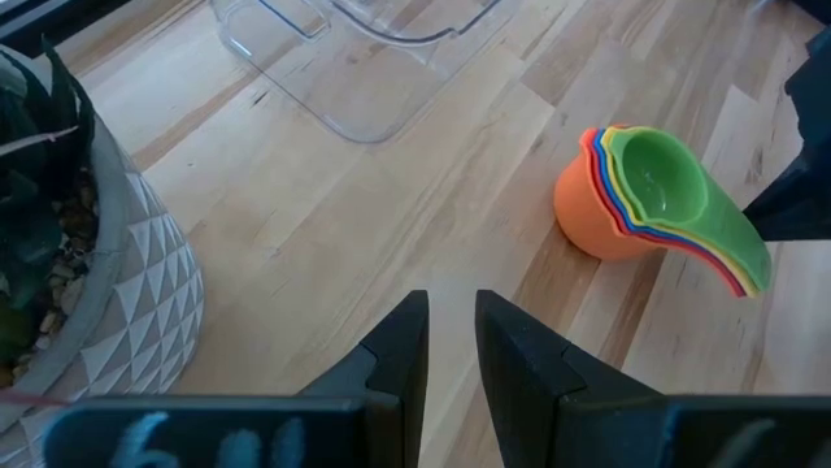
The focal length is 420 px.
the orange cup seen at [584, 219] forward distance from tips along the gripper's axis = 6.5in
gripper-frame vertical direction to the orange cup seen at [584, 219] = Down
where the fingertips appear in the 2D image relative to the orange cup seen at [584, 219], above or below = Below
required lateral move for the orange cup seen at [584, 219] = Right
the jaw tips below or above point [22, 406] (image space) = Above
